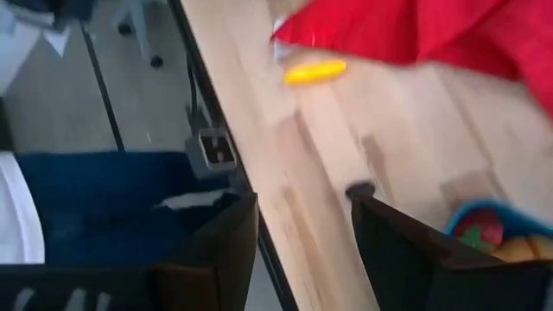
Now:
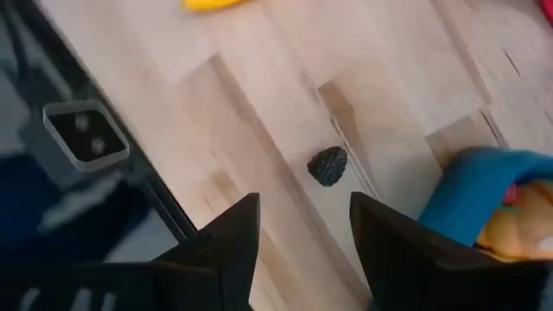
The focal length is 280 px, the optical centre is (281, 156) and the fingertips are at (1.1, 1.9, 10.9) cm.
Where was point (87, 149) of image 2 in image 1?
[215, 157]
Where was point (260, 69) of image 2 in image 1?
[325, 124]
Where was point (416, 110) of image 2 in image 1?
[432, 164]
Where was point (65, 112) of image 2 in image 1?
[208, 135]
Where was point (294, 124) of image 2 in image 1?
[341, 162]
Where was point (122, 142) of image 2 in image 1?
[233, 156]
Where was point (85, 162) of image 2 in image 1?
[212, 163]
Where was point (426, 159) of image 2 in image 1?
[438, 201]
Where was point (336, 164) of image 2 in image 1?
[366, 192]
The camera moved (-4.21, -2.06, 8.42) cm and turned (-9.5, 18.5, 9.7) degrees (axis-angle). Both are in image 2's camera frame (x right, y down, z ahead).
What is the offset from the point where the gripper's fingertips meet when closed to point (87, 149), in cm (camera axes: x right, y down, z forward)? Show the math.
In image 1: (215, 157)
Lens distortion: small, but the shift is too small to rely on once the turn is undone
Depth ≈ 17.7 cm
Right of the camera = (x - centre x) · depth / focal length = (87 - 281) · 17.7 / 280 = -12.3 cm
Down from the camera = (y - centre y) · depth / focal length = (149 - 156) · 17.7 / 280 = -0.4 cm
From the fingertips = (right, down, depth) - fingertips = (-12.3, -0.4, 17.7) - (1.1, 1.9, 10.9) = (-13.4, -2.3, 6.8) cm
Between the fingers? no
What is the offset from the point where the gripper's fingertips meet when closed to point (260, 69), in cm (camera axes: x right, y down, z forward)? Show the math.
In image 1: (325, 124)
Lens distortion: small
Corrected for the turn = (325, 124) rotated by (9.5, -18.5, -9.7) degrees = (224, 76)
Disparity in x = 224 - 260 = -36 px
Pixels from centre = 224 - 281 = -57 px
Depth = (focal length · move right - pixels from centre · move ahead) / disparity = (280 · (-4.21) - (-57) · 8.42) / (-36) = (-1178.8 - (-479.94)) / (-36) = -698.86 / (-36) = 19.4 cm
Right of the camera = (x - centre x) · depth / focal length = (260 - 281) · 19.4 / 280 = -1.5 cm
Down from the camera = (y - centre y) · depth / focal length = (69 - 156) · 19.4 / 280 = -6.0 cm
From the fingertips = (right, down, depth) - fingertips = (-1.5, -6.0, 19.4) - (1.1, 1.9, 10.9) = (-2.6, -7.9, 8.5) cm
Between the fingers? no
